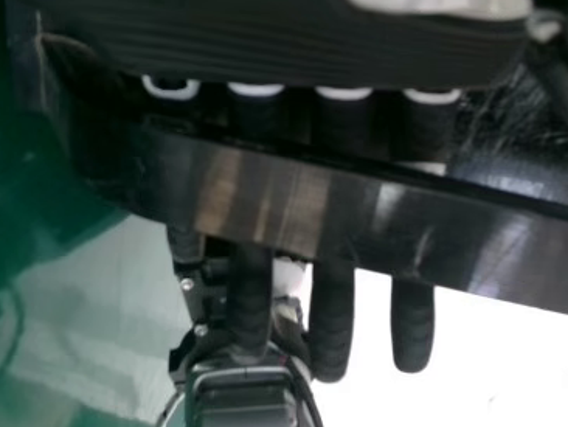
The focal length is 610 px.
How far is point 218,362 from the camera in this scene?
0.25m

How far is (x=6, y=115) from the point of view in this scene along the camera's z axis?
19.2 centimetres

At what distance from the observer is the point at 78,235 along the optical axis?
0.888ft

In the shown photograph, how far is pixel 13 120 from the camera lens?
0.20 meters

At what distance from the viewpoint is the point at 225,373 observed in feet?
0.81

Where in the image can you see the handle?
(335, 213)
